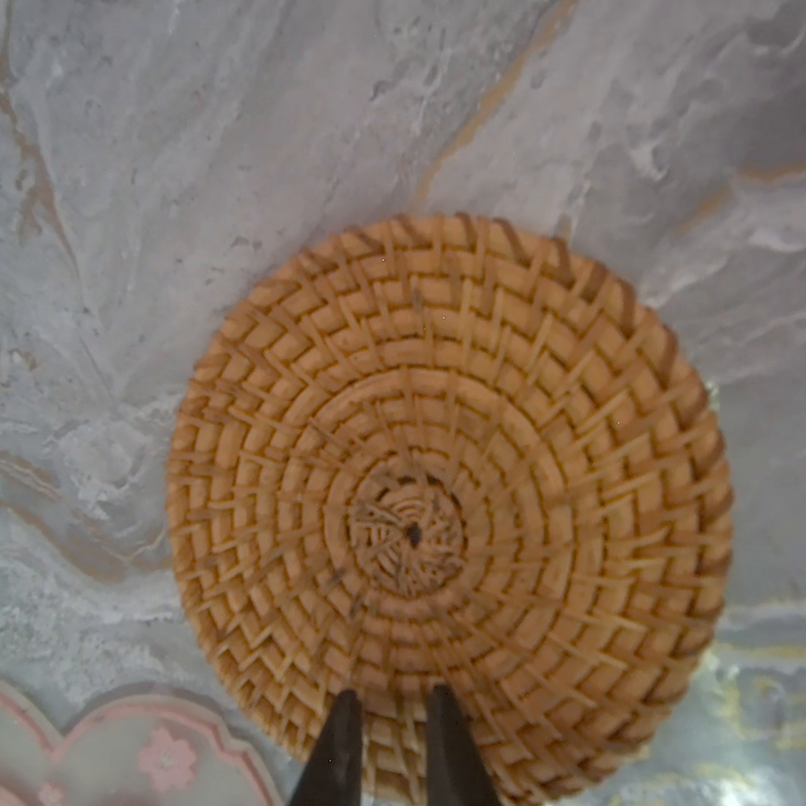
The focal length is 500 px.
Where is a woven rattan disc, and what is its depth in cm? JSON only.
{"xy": [448, 471], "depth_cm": 9.3}
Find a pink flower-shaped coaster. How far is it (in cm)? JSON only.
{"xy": [135, 803], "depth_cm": 12.2}
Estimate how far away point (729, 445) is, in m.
0.087
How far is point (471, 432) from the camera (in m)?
0.092
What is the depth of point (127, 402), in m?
0.113
